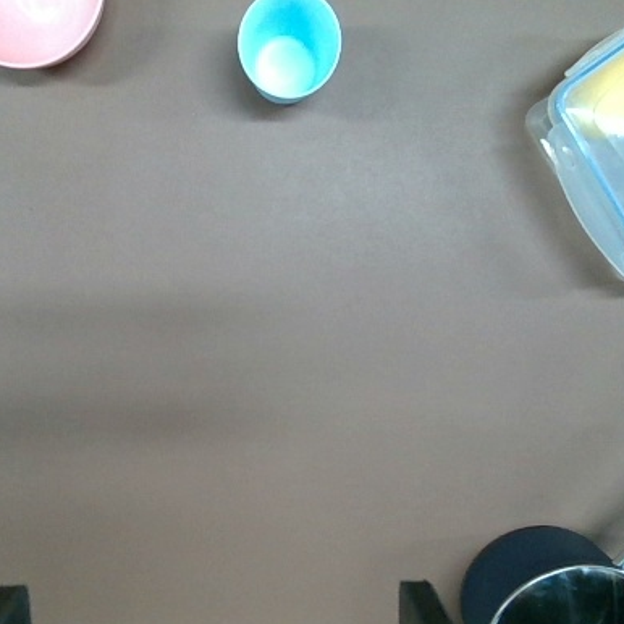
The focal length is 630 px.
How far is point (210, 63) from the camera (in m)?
0.535
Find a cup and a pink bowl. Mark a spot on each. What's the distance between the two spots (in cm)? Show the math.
Cup: pixel (290, 33), depth ≈ 52.0 cm
Pink bowl: pixel (16, 20), depth ≈ 52.3 cm
Offset across the image ≈ 23.0 cm
Depth offset = 52.3 - 52.0 = 0.3 cm
Total distance = √(offset across the image² + depth offset²) = √(23.0² + 0.3²) = 23.0 cm
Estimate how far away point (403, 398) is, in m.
0.595
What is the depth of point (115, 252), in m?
0.570
